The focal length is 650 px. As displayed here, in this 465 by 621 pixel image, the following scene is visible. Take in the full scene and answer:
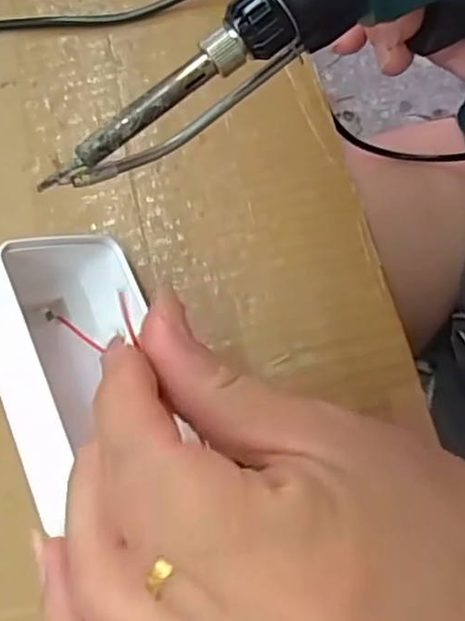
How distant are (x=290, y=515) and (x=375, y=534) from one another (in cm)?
1.8

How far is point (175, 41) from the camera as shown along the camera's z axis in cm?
28.0

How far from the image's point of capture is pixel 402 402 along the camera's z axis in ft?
0.81

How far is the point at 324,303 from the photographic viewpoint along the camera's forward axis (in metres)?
0.25

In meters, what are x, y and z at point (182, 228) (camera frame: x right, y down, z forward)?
(-0.020, -0.034, 0.261)

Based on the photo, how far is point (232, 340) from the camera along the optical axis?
252 millimetres

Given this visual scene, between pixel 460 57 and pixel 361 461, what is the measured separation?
0.15 m

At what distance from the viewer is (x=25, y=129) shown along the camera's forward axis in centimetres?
27.3

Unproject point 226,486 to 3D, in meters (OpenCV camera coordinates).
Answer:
(-0.001, 0.032, 0.136)

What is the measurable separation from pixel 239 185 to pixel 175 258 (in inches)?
1.57

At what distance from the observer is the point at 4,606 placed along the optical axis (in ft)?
0.79

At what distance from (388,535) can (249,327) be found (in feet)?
0.39

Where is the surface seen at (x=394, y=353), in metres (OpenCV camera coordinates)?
(0.060, 0.013, 0.250)

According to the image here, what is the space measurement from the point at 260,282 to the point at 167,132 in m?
0.08

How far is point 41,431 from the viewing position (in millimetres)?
197

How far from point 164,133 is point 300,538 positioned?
18.4 centimetres

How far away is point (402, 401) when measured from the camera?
0.808 feet

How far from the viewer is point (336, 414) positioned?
17.1 centimetres
